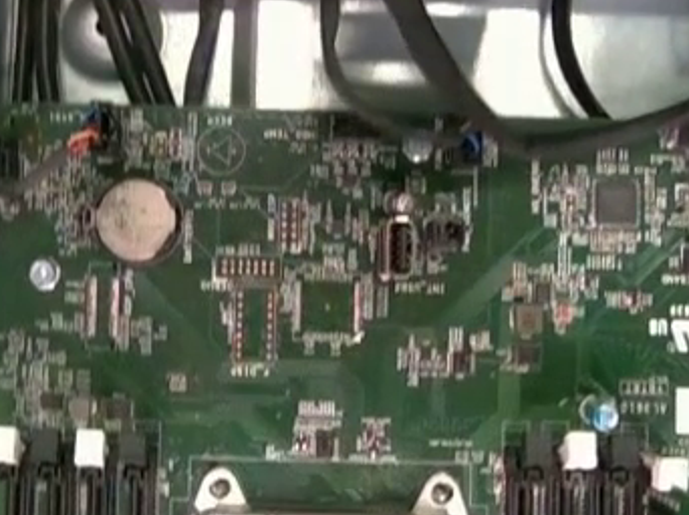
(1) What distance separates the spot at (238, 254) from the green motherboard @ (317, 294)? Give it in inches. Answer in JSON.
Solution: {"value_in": 0.9}
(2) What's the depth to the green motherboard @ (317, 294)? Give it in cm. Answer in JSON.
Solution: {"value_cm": 20.4}
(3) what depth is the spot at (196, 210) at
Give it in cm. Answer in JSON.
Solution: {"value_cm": 20.3}
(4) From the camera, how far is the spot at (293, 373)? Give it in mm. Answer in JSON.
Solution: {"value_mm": 203}
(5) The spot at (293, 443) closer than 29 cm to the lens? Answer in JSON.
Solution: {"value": true}
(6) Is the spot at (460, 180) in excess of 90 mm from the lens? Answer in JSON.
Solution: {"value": true}
